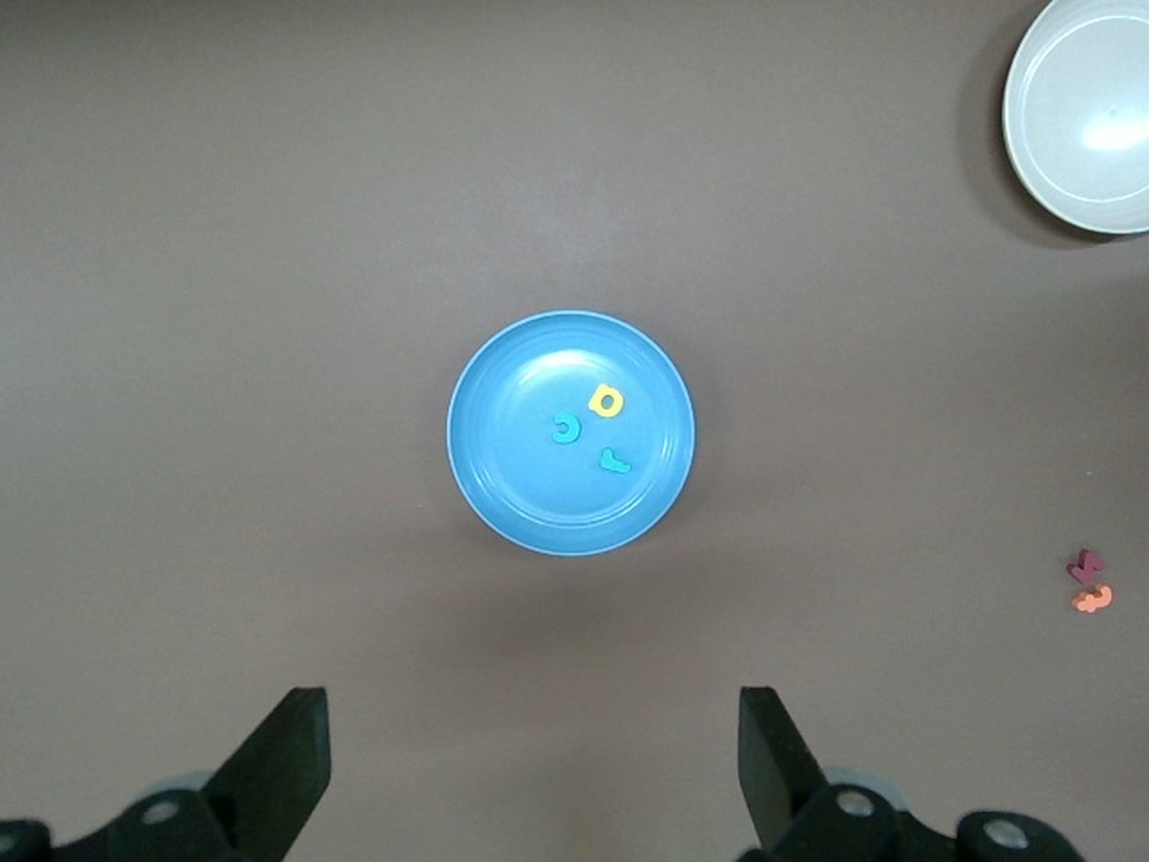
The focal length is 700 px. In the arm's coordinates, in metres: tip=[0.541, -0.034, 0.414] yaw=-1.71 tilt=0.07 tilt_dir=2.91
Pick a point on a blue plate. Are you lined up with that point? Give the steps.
Blue plate: pixel (571, 417)
Going straight down, the gripper lands at: (570, 436)
Offset right in the image ≈ 0.001 m
Offset up in the image ≈ 0.015 m
Image right, in the arm's axes = (cos(yaw), sin(yaw)) = (cos(-1.71), sin(-1.71)) = (-0.139, -0.990)
Image up, in the arm's axes = (-sin(yaw), cos(yaw)) = (0.990, -0.139)
Move = offset right × image right + offset up × image up = 0.001 × (-0.139, -0.990) + 0.015 × (0.990, -0.139) = (0.015, -0.003) m
New position = tip + move = (0.541, -0.034) + (0.015, -0.003) = (0.556, -0.037) m
Length of the move = √(0.015² + (-0.003)²) = 0.015 m
Lined up (within 0.02 m)? 0.015 < 0.02, so yes
